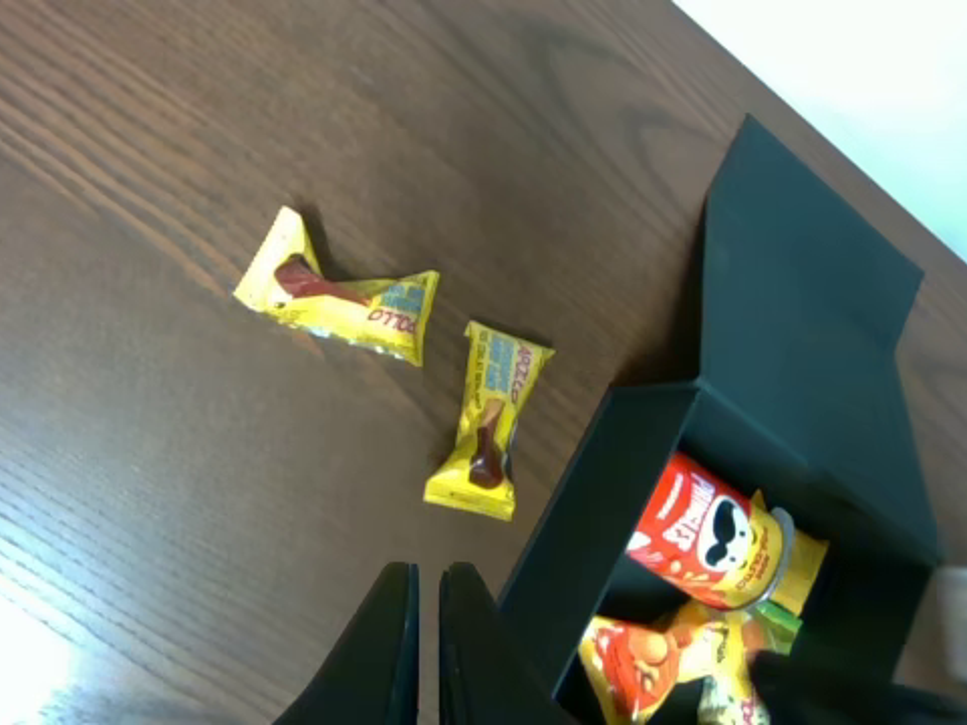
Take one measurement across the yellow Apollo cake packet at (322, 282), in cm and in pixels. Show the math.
Physical size ≈ 9.6 cm
Edges: (257, 253), (425, 327)
Size in pixels = √((425 − 257)² + (327 − 253)²) = 184 px
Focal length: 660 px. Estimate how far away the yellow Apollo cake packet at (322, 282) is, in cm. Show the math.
Distance from the camera = focal length × physical size ÷ size in pixels = 660 × 9.6 ÷ 184 = 34.4 cm
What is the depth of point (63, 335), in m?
0.323
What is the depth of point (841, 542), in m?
0.411
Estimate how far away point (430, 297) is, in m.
0.365
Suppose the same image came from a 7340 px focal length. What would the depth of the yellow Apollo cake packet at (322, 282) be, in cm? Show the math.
Distance from the camera = focal length × physical size ÷ size in pixels = 7340 × 9.6 ÷ 184 = 383.0 cm
